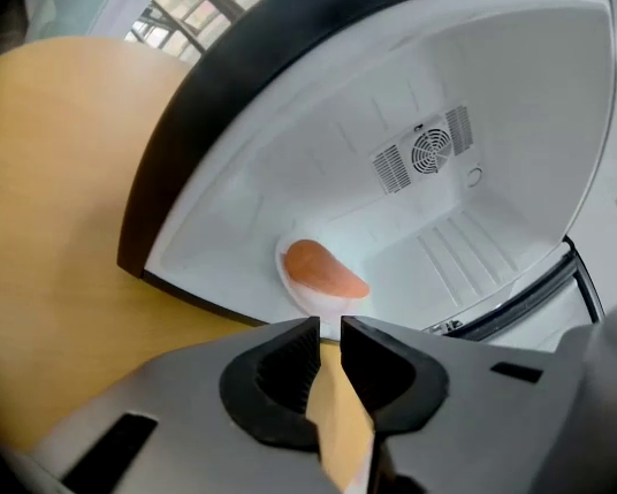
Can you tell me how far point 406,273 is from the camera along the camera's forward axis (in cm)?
34.2

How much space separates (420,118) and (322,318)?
33.2 centimetres

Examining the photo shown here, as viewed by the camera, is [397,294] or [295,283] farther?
[397,294]

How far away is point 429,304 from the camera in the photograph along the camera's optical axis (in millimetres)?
279

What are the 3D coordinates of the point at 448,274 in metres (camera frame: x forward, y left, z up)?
(0.277, -0.271, -0.060)

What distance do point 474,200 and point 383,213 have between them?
232 millimetres

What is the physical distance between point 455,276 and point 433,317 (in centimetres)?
8.9

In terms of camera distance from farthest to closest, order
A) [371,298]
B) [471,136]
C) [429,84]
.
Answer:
[371,298]
[471,136]
[429,84]

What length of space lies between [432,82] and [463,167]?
18.7cm

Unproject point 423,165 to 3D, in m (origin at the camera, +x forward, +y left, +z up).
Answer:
(0.253, -0.206, 0.147)

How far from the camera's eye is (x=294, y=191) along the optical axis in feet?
0.951

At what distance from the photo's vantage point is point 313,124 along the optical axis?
212 mm

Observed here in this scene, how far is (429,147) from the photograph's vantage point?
22.6cm

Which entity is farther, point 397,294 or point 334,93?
point 397,294

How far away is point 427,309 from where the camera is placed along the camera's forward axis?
0.915 ft

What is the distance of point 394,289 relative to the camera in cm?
34.7

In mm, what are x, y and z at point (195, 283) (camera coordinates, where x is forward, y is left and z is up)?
(119, 84, -28)

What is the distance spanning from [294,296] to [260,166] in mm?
198

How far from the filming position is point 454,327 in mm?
232

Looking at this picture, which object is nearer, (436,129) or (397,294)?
(436,129)

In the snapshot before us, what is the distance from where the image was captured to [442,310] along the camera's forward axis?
0.258m

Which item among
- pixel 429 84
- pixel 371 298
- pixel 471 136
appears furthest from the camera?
pixel 371 298

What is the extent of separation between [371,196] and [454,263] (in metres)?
0.218
